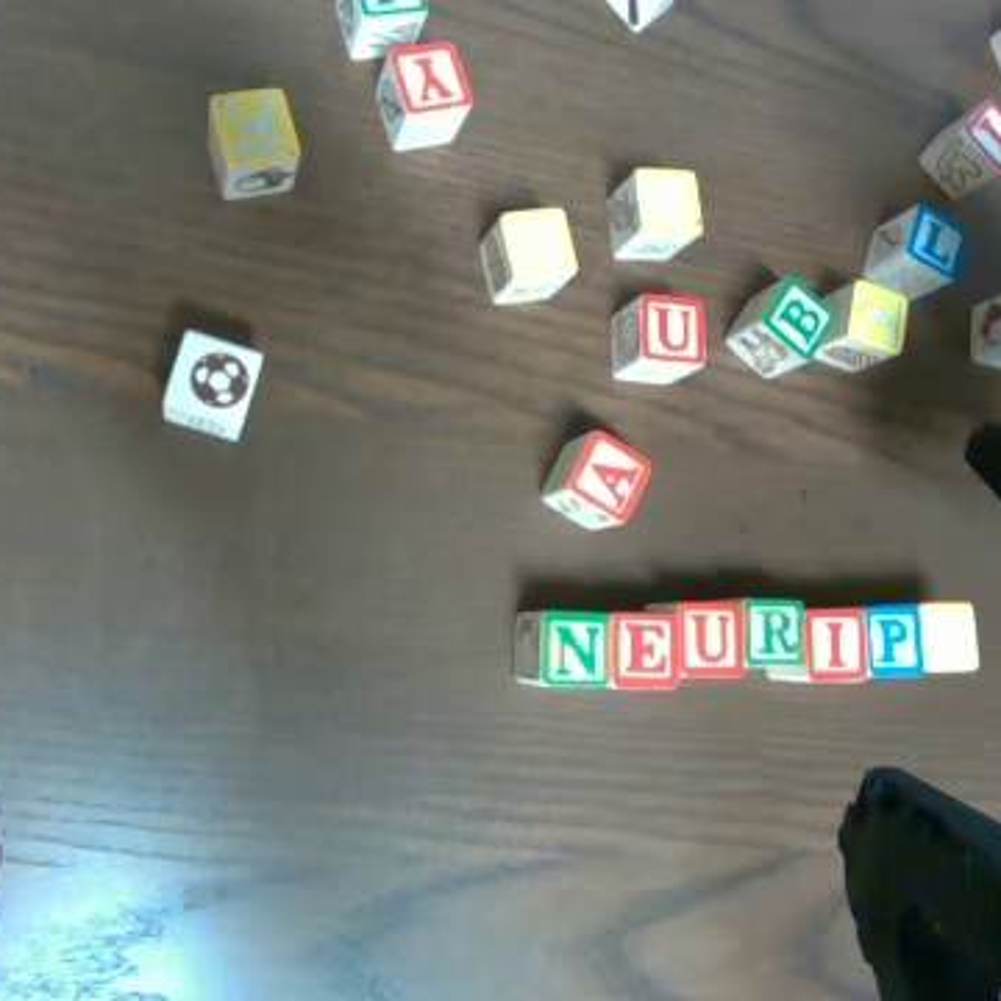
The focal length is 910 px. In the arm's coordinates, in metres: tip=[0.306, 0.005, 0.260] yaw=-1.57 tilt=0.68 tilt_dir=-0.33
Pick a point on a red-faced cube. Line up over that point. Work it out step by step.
Red-faced cube: at (663, 321)
Spot straight below the gripper: (231, 707)
Error right in the image ≈ 0.173 m
Error up in the image ≈ 0.164 m
Image right, in the arm's axes = (cos(yaw), sin(yaw)) = (cos(-1.57), sin(-1.57)) = (0.001, -1.000)
Image up, in the arm's axes = (-sin(yaw), cos(yaw)) = (1.000, 0.001)
Move = error right × image right + error up × image up = 0.173 × (0.001, -1.000) + 0.164 × (1.000, 0.001) = (0.164, -0.173) m
New position = tip + move = (0.306, 0.005) + (0.164, -0.173) = (0.470, -0.168) m
Length of the move = √(0.164² + (-0.173)²) = 0.238 m
Lined up before the move (within 0.02 m)? 0.238 ≥ 0.02, so no
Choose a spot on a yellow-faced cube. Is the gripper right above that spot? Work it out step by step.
Yellow-faced cube: at (526, 248)
Spot straight below the gripper: (231, 707)
Error right in the image ≈ 0.111 m
Error up in the image ≈ 0.188 m
Image right, in the arm's axes = (cos(yaw), sin(yaw)) = (cos(-1.57), sin(-1.57)) = (0.001, -1.000)
Image up, in the arm's axes = (-sin(yaw), cos(yaw)) = (1.000, 0.001)
Move = error right × image right + error up × image up = 0.111 × (0.001, -1.000) + 0.188 × (1.000, 0.001) = (0.188, -0.111) m
New position = tip + move = (0.306, 0.005) + (0.188, -0.111) = (0.494, -0.106) m
Length of the move = √(0.188² + (-0.111)²) = 0.218 m
Lined up (within 0.02 m)? 0.218 ≥ 0.02, so no
